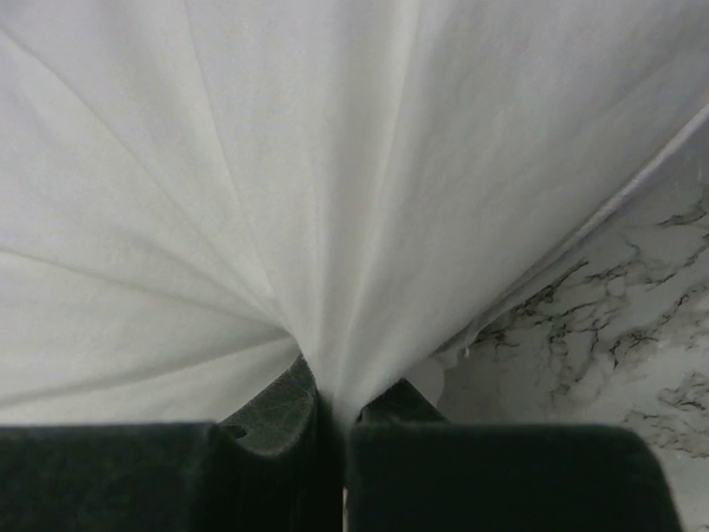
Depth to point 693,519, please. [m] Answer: 0.25 m.
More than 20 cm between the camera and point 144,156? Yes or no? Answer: No.
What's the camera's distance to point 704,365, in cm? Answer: 25 cm.
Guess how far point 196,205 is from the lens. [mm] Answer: 139 mm.
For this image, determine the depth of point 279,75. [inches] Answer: 5 in.
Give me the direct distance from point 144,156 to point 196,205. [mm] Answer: 23 mm.
